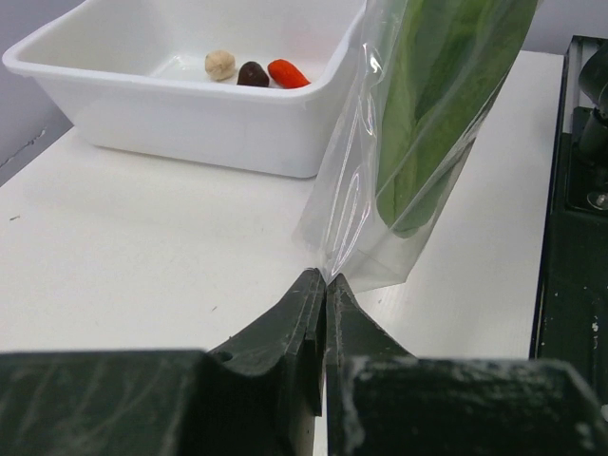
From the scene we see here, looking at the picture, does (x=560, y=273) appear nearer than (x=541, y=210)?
Yes

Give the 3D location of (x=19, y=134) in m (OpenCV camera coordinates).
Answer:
(-0.425, -0.140, 0.654)

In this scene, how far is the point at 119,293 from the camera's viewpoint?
1.507ft

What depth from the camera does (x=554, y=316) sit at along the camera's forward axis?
0.370m

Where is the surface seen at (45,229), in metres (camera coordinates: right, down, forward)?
(-0.320, 0.002, 0.537)

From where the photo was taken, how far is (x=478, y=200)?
0.472 meters

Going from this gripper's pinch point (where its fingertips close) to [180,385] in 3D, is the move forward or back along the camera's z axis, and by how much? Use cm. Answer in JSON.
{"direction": "back", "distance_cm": 11.5}

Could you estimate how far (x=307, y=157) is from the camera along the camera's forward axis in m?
0.490

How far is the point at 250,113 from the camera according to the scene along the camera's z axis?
446 millimetres

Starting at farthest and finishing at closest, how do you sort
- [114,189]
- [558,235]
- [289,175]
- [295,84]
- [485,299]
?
[295,84] → [114,189] → [289,175] → [558,235] → [485,299]

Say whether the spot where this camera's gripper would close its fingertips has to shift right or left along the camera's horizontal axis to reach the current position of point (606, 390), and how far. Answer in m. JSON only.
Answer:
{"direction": "right", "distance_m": 0.247}

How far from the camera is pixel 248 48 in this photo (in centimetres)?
71.3

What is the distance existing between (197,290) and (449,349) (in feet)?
0.864

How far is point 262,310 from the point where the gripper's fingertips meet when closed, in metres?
0.285

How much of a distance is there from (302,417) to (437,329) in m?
0.324

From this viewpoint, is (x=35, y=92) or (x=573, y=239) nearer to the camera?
(x=573, y=239)

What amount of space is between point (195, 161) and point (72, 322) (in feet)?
0.814

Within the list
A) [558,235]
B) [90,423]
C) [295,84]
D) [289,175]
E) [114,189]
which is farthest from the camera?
[295,84]

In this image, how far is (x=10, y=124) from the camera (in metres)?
0.642

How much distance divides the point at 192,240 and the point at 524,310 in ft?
1.202

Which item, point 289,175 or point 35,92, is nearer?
point 289,175

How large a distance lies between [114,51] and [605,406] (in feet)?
2.499

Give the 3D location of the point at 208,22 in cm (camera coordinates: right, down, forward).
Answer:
(-15.7, -34.2, 70.2)

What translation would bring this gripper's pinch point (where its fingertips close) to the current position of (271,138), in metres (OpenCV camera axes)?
(-0.045, -0.120, 0.323)

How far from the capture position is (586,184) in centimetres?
45.4

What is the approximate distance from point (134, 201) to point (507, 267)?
1.494 ft

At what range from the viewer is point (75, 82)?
48.8 centimetres
